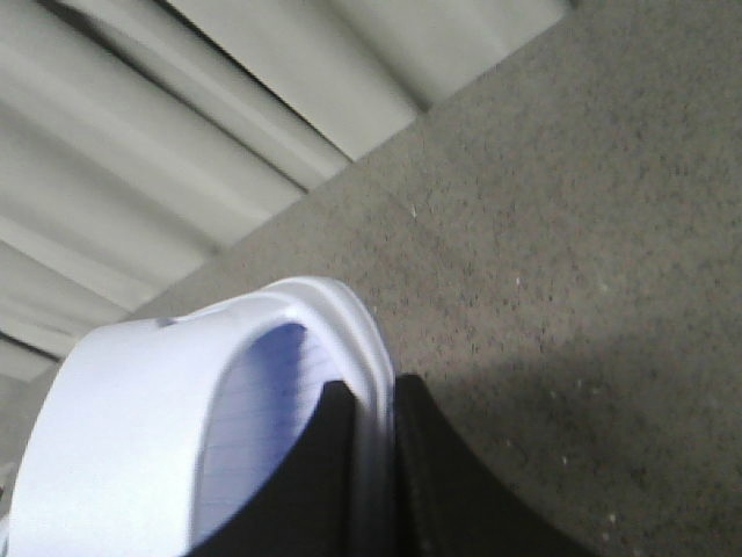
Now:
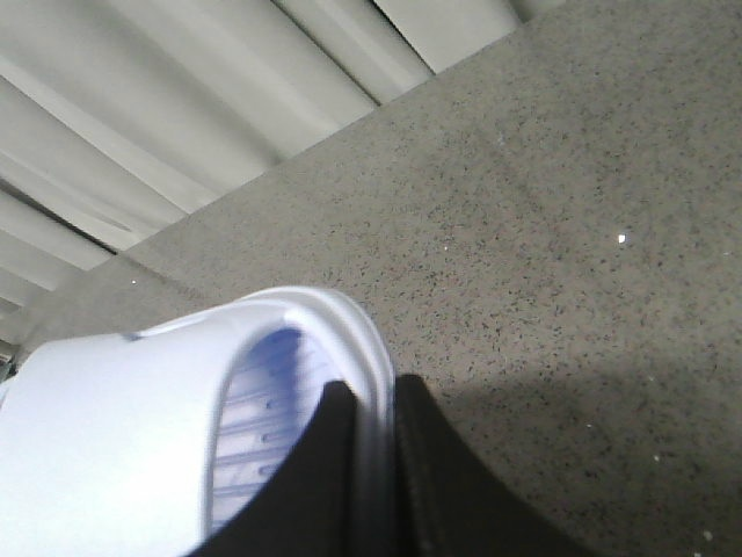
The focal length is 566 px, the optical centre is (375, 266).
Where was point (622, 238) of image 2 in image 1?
[518, 281]
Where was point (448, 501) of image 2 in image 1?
on the gripper
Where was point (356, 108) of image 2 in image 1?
[285, 196]
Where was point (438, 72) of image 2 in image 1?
[355, 159]
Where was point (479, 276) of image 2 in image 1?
[406, 330]
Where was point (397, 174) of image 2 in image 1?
[327, 250]
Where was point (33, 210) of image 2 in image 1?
out of view
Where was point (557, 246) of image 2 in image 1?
[467, 295]
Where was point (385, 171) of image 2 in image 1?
[316, 248]
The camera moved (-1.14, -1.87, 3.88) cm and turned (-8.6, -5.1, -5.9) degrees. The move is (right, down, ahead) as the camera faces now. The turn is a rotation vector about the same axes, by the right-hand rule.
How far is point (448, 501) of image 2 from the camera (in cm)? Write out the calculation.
In image 1: it moves with the camera, so can't triangulate
Depth by eye ≈ 7.1 cm
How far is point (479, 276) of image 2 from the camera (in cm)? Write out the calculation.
In image 1: (406, 330)
Lens distortion: small
Corrected for the turn = (406, 330) rotated by (8.6, 5.1, 5.9) degrees = (454, 250)
Shift in y = 250 − 276 = -26 px
Pixels from centre = 250 − 266 = -16 px
Depth = (focal length × move down − pixels from centre × move ahead) ÷ shift = (566 × (-1.87) − (-16) × 3.88) ÷ (-26) = (-1058.42 − (-62.08)) ÷ (-26) = -996.34 ÷ (-26) = 38.3 cm
